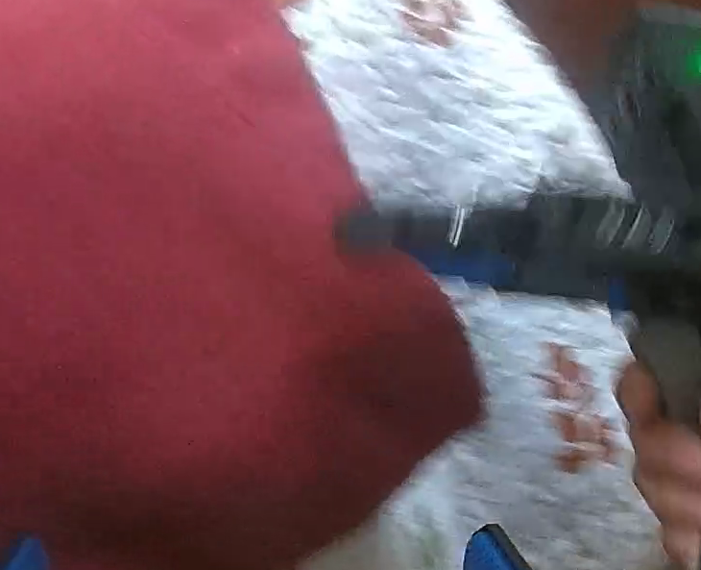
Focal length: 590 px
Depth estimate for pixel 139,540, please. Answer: 0.152 m
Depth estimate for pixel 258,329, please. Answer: 0.192 m
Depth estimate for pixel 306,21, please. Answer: 0.342 m
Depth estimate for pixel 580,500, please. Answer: 0.368 m
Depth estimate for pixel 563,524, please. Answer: 0.364 m
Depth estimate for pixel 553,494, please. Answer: 0.365 m
